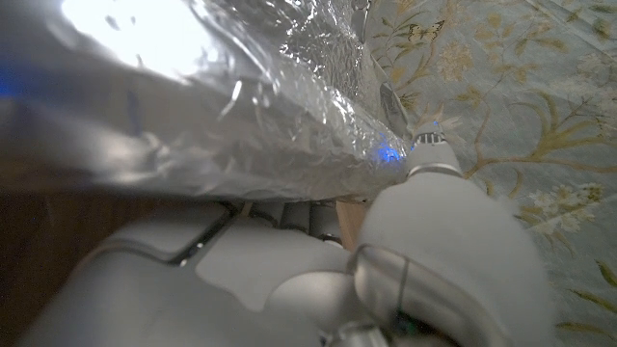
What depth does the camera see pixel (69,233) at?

9.4 cm

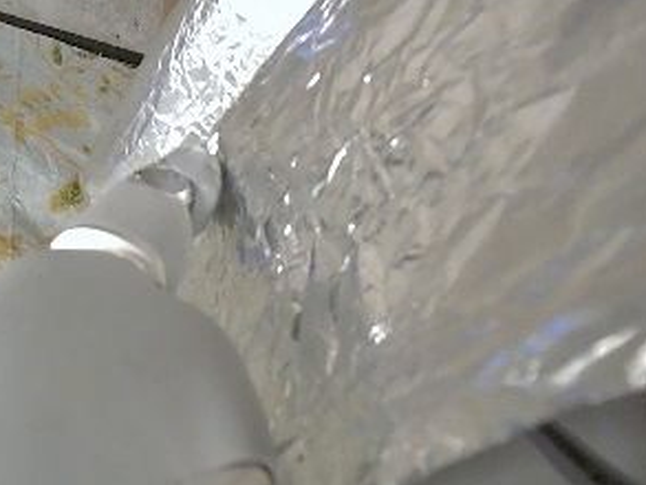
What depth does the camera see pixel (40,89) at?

65.2 cm

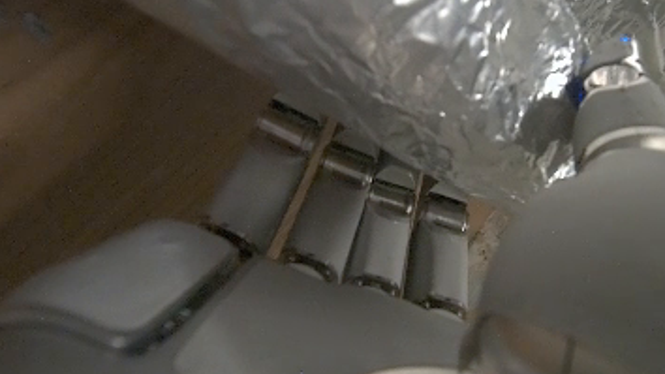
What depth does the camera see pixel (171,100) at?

17.0 cm

